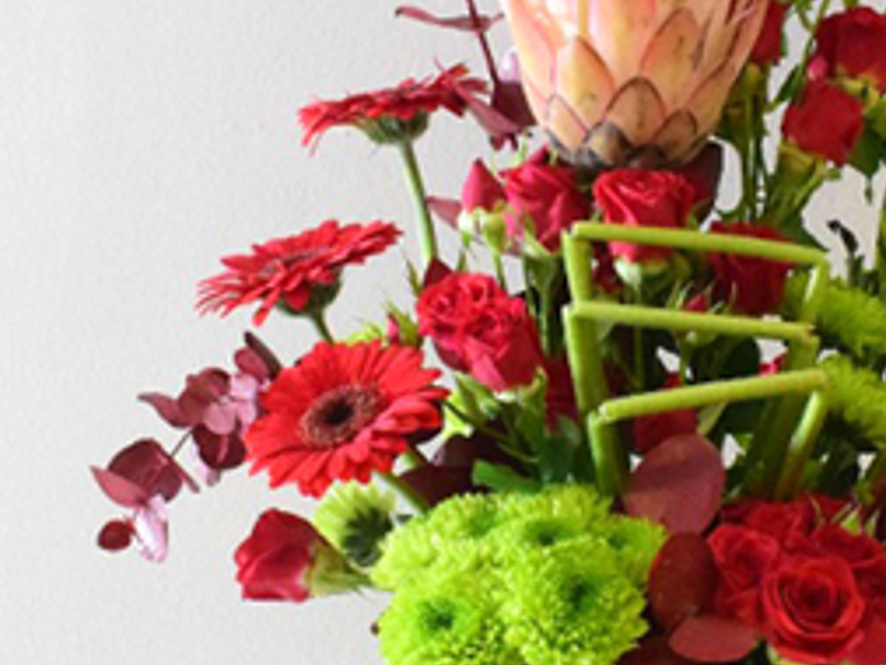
distance from the flower arrangement at [642, 194] to pixel [754, 621]: 5.6 in.
the flower arrangement at [642, 194] distance from lens: 42.5 in.
lens-to-red gerbera daisy at [295, 271] distance: 43.1 in.
sensor-to-pixel [397, 411] distance: 41.9 in.
depth of pixel [523, 425]: 44.4 in.
pixel [618, 624] distance from lens: 42.0 in.
pixel [754, 621] distance from viewpoint: 42.7 in.
